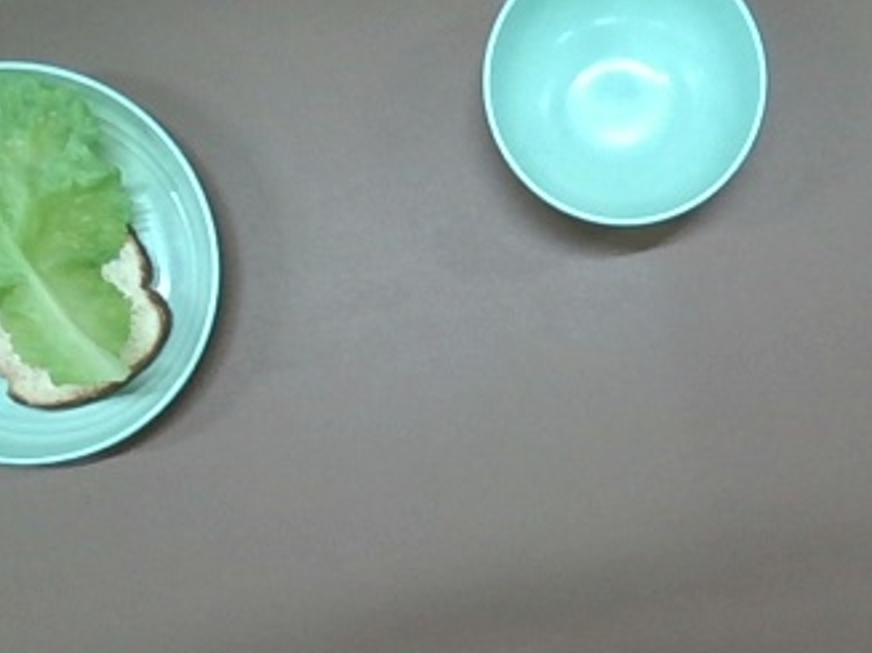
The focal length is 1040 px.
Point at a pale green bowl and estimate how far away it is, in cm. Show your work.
Position in the image: (622, 59)
Endpoints: (500, 143), (751, 18)
Size in the image = √((751 − 500)² + (143 − 18)²) = 280 px
Physical size ≈ 13.4 cm
Depth = focal length × physical size ÷ size in the image = 1040 × 13.4 ÷ 280 = 49.8 cm
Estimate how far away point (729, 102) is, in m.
0.511
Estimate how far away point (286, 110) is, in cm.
53.6
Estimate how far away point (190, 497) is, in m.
0.551
